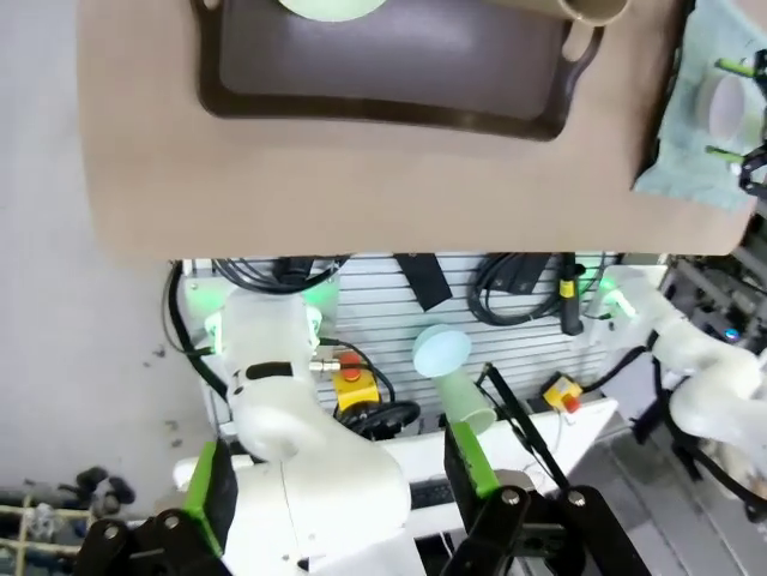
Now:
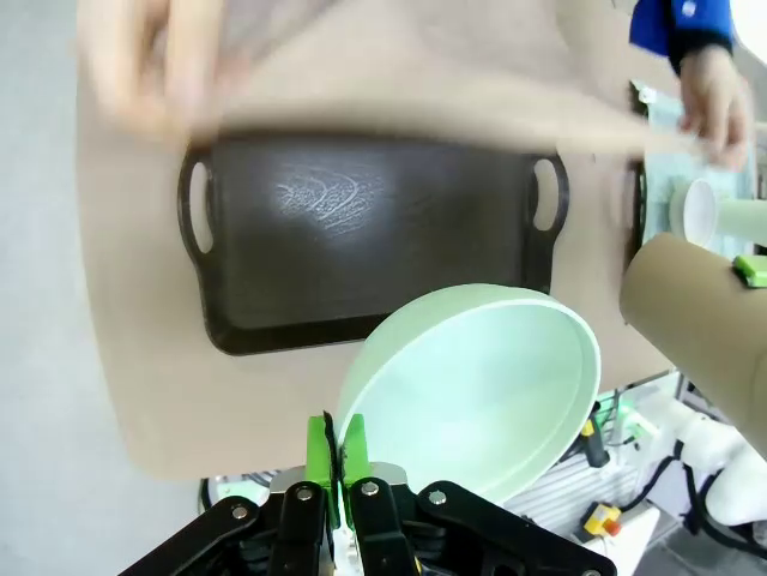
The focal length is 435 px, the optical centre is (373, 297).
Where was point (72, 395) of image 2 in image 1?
[51, 202]
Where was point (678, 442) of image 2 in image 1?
[654, 333]
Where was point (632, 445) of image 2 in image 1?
[607, 323]
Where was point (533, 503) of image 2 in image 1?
[500, 355]
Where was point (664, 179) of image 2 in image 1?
[699, 62]
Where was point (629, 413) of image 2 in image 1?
[611, 289]
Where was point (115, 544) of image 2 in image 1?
[81, 359]
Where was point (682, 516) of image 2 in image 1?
[633, 422]
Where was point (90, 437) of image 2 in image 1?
[65, 245]
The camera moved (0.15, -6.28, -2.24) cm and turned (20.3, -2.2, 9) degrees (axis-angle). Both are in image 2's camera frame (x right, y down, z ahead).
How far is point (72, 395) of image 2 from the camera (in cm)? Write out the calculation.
Match in image 1: (51, 202)
Lens distortion: too large to triangulate
Depth ≈ 118.7 cm
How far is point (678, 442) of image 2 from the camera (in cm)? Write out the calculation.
Match in image 1: (654, 333)
Lens distortion: too large to triangulate
Depth ≈ 73.1 cm
